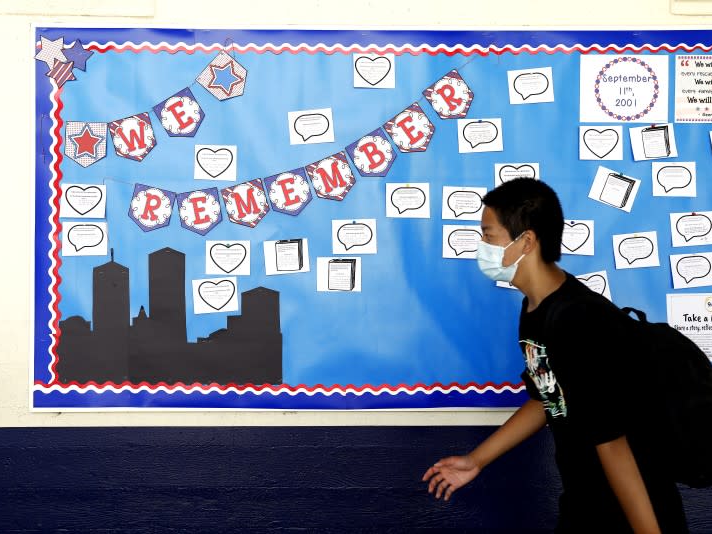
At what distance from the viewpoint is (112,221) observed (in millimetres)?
3124

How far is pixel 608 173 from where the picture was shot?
3191mm

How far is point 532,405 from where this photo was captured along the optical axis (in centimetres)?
232

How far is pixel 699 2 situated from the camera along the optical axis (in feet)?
10.5

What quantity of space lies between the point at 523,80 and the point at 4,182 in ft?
7.45

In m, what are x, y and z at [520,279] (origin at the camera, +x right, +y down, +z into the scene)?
(0.47, 0.04, 2.09)

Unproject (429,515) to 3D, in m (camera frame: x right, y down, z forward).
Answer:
(0.32, 1.07, 3.18)

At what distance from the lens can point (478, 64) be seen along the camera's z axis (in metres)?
3.18

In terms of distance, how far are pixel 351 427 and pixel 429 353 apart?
46 centimetres

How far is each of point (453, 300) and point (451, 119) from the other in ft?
2.56

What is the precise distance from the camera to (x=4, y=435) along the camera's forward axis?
3117mm

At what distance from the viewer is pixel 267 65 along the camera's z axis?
3.15 meters

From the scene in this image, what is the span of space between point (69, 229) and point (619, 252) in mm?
2364

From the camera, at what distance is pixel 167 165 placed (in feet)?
10.3

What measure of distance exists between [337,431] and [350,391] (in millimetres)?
181

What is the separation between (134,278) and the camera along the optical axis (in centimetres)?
313

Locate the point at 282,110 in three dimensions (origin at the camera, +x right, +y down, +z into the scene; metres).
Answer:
(-0.32, -0.67, 3.15)

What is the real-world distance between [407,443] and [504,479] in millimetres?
449
